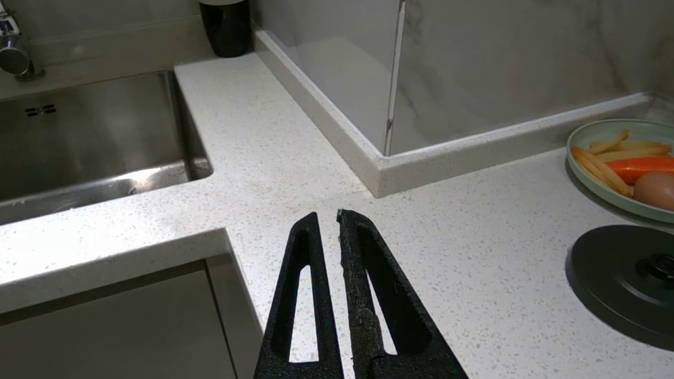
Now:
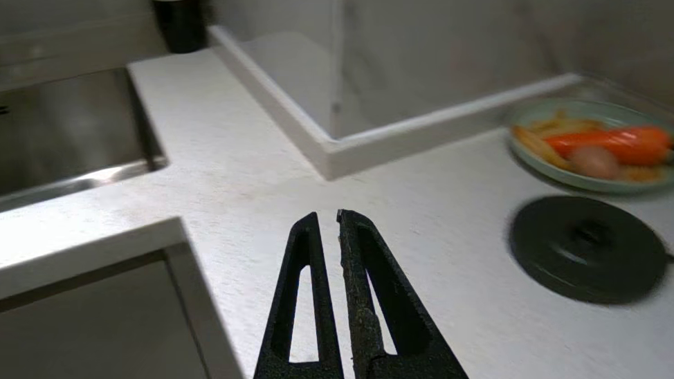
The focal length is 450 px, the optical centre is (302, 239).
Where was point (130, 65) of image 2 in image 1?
[176, 68]
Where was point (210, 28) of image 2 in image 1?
[258, 32]
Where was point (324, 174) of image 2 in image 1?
[373, 191]
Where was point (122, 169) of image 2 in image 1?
[161, 170]
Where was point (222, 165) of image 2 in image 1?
[267, 176]
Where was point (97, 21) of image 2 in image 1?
[145, 23]
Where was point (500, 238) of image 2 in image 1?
[559, 269]
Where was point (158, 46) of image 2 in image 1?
[204, 50]
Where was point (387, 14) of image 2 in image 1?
[451, 29]
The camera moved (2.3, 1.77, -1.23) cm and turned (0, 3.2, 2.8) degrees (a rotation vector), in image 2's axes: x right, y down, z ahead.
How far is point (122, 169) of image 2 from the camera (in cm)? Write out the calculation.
Same point in image 1: (161, 170)
Lens distortion: small
Without the rotation = (161, 170) rotated by (0, -3.2, -2.8) degrees = (130, 176)
Shift in x = 130 - 122 = 8 px, too small to triangulate
Estimated depth ≈ 93.6 cm
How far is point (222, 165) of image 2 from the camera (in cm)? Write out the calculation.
Same point in image 1: (267, 176)
Lens distortion: small
Without the rotation = (267, 176) rotated by (0, -3.2, -2.8) degrees = (239, 178)
Shift in x = 239 - 222 = 17 px
Pixels from centre = 239 - 302 = -63 px
Depth = (focal length × move right - pixels from centre × move ahead) / shift = (450 × 2.3 - (-63) × (-1.23)) / 17 = (1035 - 77.49) / 17 = 957.51 / 17 = 56.3 cm
